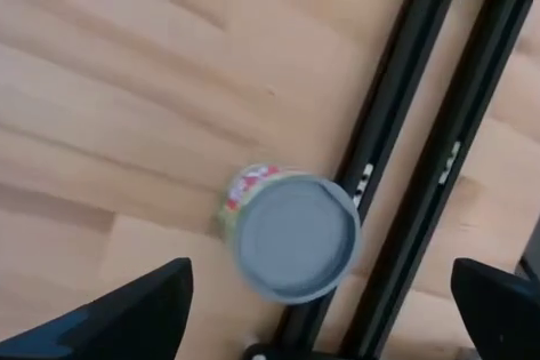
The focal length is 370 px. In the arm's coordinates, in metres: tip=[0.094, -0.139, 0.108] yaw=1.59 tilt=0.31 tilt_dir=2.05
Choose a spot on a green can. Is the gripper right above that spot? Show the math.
Green can: at (295, 233)
Spot straight below the gripper: (271, 210)
Offset right in the picture ≈ 0.013 m
Offset up in the picture ≈ -0.014 m
Picture right, in the arm's axes = (cos(yaw), sin(yaw)) = (cos(1.59), sin(1.59)) = (-0.019, 1.000)
Picture up, in the arm's axes = (-sin(yaw), cos(yaw)) = (-1.000, -0.019)
Move = offset right * picture right + offset up * picture up = 0.013 * (-0.019, 1.000) + (-0.014) * (-1.000, -0.019) = (0.014, 0.013) m
Goal = tip + move = (0.094, -0.139) + (0.014, 0.013) = (0.108, -0.126) m
Length of the move = sqrt(0.014^2 + 0.013^2) = 0.019 m
Lined up (within 0.02 m)? 0.019 < 0.02, so yes
